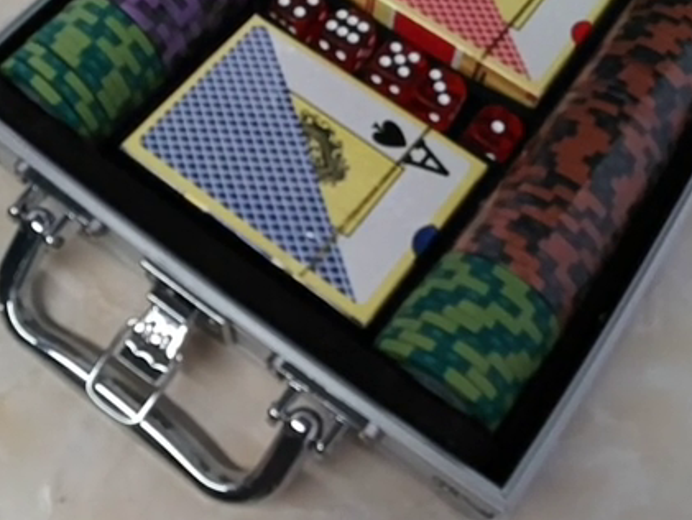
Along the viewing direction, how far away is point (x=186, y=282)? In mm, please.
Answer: ~220 mm.
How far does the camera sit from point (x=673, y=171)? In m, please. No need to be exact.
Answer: ~0.25 m.
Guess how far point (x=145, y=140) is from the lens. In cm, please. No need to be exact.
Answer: ~24 cm.
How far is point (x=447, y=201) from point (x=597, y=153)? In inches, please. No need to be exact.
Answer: ~2 in.
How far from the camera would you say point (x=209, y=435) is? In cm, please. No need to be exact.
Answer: ~24 cm.
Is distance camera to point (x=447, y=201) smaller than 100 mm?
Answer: No.
